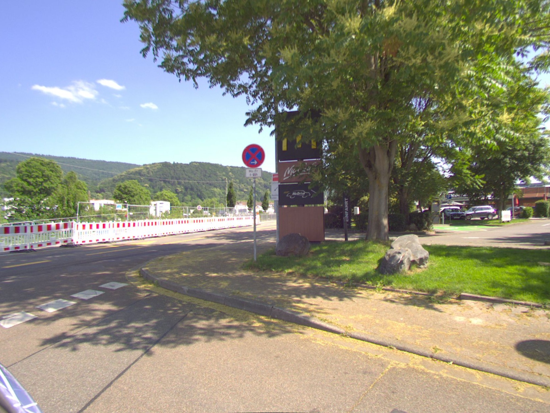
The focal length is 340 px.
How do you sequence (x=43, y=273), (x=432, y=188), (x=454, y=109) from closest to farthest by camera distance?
(x=454, y=109) → (x=43, y=273) → (x=432, y=188)

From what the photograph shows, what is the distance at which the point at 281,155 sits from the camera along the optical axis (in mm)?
11230

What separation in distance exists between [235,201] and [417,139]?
4502cm

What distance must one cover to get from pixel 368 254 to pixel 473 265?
7.24 feet

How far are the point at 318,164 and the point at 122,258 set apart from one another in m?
7.17

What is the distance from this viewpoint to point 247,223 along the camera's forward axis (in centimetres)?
3743

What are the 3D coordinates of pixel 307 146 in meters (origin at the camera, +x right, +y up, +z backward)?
(1.04, 1.88, -11.02)

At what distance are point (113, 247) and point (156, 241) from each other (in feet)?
11.7

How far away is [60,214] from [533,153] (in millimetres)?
43983

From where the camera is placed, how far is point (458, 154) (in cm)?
2312

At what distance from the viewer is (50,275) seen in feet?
26.5

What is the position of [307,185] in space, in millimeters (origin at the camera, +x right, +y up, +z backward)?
(1049, 648, -10961)

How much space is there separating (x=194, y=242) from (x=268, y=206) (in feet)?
153

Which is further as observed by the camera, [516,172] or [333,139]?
[516,172]

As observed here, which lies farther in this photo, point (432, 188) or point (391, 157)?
point (432, 188)

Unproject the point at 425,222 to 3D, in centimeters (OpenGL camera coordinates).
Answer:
(866, -89, -1971)

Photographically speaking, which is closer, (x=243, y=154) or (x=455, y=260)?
(x=455, y=260)

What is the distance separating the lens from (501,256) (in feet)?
23.9

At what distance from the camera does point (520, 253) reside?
7519 mm

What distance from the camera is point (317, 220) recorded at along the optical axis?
10.8 meters

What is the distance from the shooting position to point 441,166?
73.6 ft

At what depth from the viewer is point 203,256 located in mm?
10248

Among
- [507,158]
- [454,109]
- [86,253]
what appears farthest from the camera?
[507,158]
